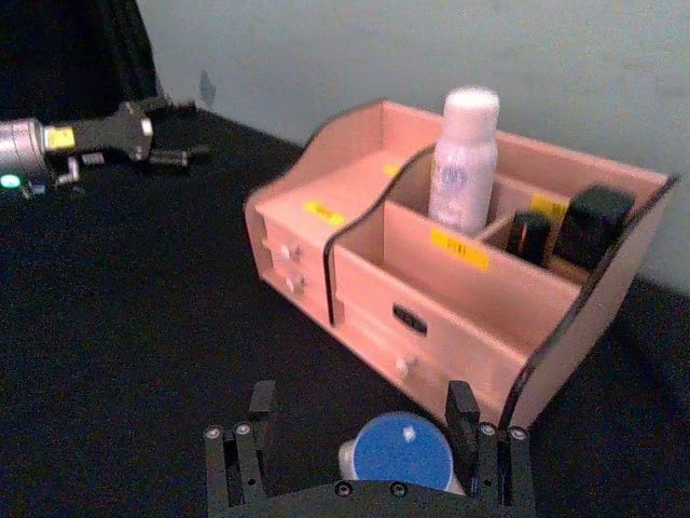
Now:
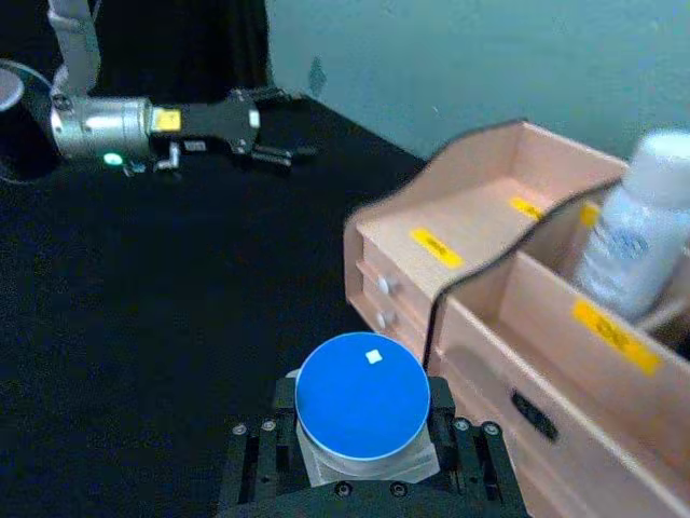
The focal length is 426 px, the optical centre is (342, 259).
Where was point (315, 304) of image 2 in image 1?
[232, 286]
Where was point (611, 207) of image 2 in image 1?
[439, 152]
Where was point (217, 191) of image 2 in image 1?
[122, 205]
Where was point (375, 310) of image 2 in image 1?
[285, 278]
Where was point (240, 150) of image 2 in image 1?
[138, 156]
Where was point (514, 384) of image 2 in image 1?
[393, 301]
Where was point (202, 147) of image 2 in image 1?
[99, 159]
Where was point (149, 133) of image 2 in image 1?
[44, 151]
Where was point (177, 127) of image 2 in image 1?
[71, 143]
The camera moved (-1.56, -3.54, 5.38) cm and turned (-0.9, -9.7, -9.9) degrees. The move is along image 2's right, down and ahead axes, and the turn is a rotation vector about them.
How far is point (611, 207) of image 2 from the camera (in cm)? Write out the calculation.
Same point in image 1: (439, 152)
Lens distortion: small
With the camera's turn undone = (439, 152) rotated by (0.9, 9.7, 9.9) degrees = (538, 164)
Parallax in x = 538 − 611 = -73 px
Pixels from centre = 538 − 342 = 196 px
Depth = (focal length × move right − pixels from centre × move ahead) ÷ parallax = (426 × (-1.56) − 196 × 5.38) ÷ (-73) = (-664.56 − 1054.48) ÷ (-73) = -1719.04 ÷ (-73) = 23.5 cm
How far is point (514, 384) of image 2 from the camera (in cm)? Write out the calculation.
Same point in image 1: (393, 301)
Lens distortion: small
With the camera's turn undone = (393, 301) rotated by (0.9, 9.7, 9.9) degrees = (460, 310)
Parallax in y = 310 − 384 = -74 px
Pixels from centre = 310 − 259 = 51 px
Depth = (focal length × move down − pixels from centre × move ahead) ÷ parallax = (426 × (-3.54) − 51 × 5.38) ÷ (-74) = (-1508.04 − 274.38) ÷ (-74) = -1782.42 ÷ (-74) = 24.1 cm
